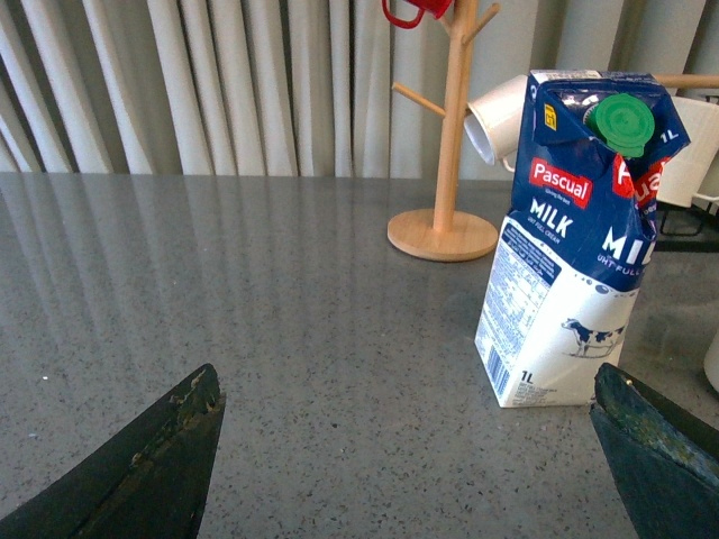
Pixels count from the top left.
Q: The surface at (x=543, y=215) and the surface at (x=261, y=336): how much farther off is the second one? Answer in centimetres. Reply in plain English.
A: 10.6 cm behind.
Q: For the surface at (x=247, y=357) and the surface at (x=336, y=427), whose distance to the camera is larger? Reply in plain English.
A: The farther one is the surface at (x=247, y=357).
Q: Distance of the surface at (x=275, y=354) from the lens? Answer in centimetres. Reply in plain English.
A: Around 34.6 cm.
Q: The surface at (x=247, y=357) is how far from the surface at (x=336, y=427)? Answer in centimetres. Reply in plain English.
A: The distance is about 9.8 cm.
